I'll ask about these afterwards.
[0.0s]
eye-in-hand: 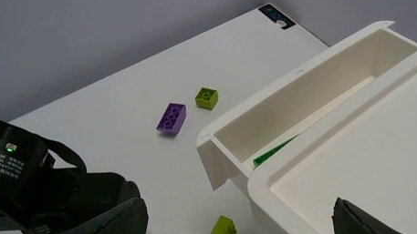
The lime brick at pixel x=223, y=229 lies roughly 35cm from the fingertips.
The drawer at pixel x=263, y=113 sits 23cm from the gripper's fingertips.
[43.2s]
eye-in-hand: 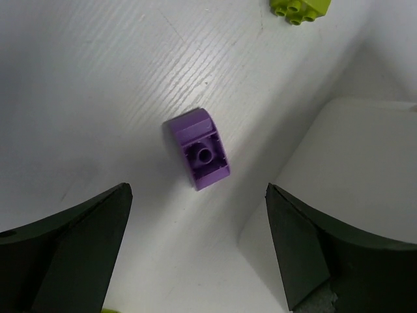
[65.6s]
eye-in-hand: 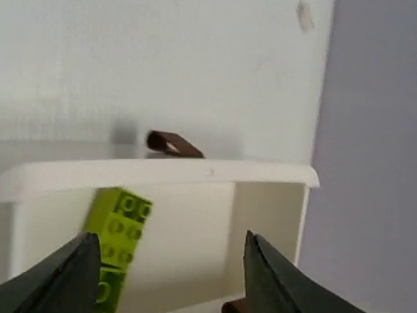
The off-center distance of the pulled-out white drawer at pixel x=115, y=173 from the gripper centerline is 3cm left.
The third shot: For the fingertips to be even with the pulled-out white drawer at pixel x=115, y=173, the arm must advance 8cm.
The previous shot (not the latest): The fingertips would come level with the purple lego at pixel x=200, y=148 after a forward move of 5cm.
